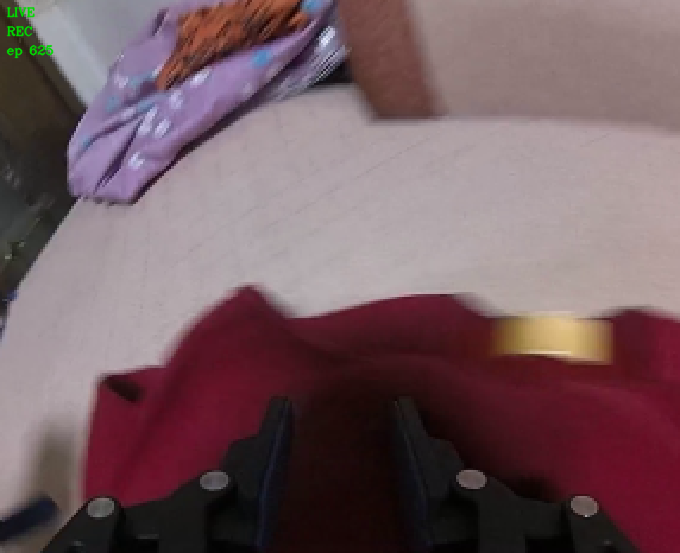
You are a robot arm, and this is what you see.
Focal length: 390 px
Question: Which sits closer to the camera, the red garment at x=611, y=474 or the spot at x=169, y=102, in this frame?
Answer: red garment at x=611, y=474

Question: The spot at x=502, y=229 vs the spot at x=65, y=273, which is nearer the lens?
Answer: spot at x=502, y=229

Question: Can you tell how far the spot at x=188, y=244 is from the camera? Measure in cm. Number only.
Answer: 31.2

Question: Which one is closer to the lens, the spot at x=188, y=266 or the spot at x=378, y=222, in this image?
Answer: spot at x=378, y=222

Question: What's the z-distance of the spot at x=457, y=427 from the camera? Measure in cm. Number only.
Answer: 11.2

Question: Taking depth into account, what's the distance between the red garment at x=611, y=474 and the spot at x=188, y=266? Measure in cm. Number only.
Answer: 29.9

